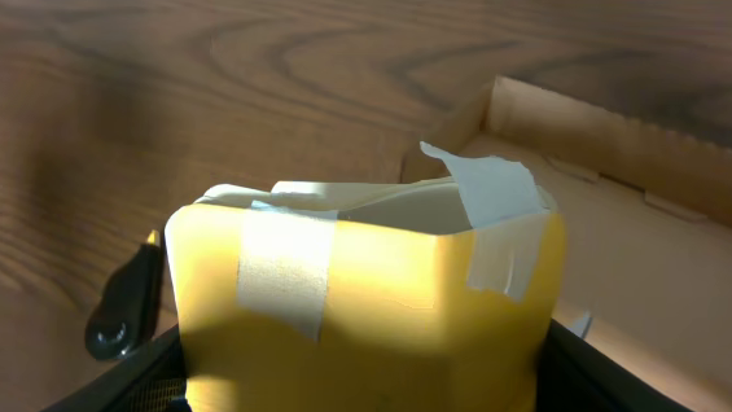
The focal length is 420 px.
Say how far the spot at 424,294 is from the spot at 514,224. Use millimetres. 21 mm
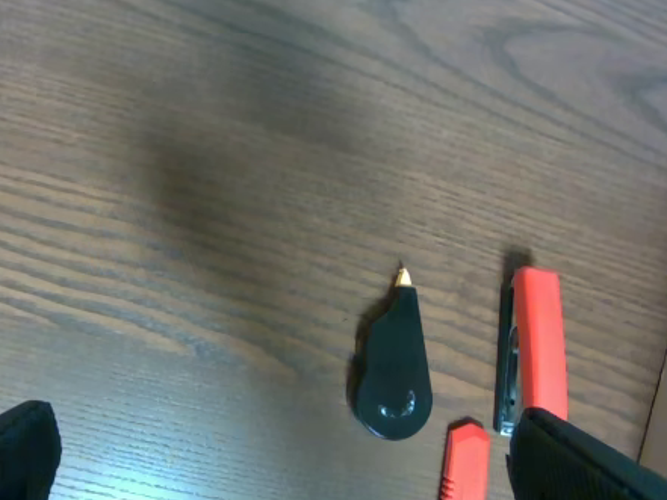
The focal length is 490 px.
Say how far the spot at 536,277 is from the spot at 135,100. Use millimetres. 264 mm
